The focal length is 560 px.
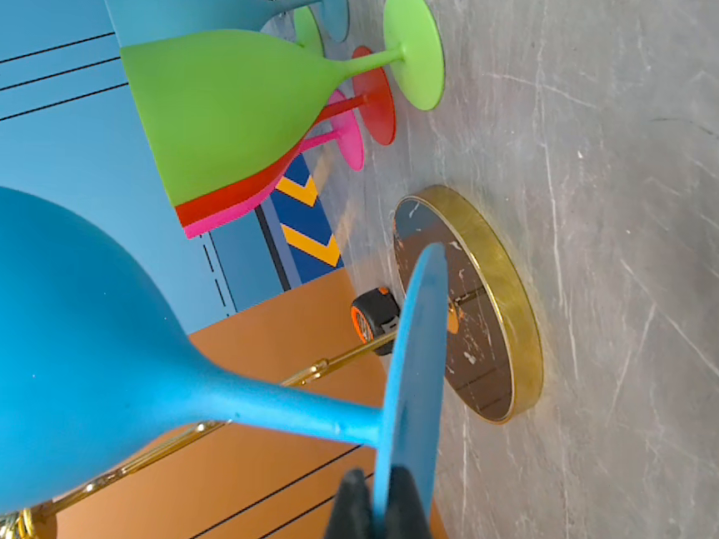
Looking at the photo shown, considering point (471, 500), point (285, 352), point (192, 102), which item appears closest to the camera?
point (192, 102)

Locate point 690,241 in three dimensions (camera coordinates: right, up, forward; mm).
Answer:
(122, 11, 202)

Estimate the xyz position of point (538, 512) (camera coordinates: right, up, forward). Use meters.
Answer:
(0.129, -0.159, 0.425)

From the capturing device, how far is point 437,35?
30.5 centimetres

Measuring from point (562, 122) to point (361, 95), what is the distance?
22.3cm

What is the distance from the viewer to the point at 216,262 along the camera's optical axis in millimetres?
737

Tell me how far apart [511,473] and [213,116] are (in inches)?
13.13

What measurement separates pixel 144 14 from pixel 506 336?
30.2 centimetres

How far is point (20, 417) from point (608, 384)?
25.2 cm

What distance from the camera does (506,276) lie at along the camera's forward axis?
12.78 inches

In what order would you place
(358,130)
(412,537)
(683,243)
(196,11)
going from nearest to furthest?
1. (412,537)
2. (683,243)
3. (196,11)
4. (358,130)

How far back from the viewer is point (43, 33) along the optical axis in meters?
0.73

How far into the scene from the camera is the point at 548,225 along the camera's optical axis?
10.97 inches

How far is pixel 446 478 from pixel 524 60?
18.73 inches

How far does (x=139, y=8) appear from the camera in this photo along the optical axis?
361 mm

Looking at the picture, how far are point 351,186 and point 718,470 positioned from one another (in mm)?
404

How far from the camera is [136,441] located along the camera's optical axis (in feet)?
0.44

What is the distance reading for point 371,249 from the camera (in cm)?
58.8

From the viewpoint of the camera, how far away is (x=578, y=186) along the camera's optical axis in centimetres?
24.7

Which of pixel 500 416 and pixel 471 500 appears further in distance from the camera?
pixel 471 500

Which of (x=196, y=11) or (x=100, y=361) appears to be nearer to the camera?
(x=100, y=361)

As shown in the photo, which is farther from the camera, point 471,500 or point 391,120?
point 471,500

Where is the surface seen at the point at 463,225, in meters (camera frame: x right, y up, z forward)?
(0.063, 0.027, 0.337)
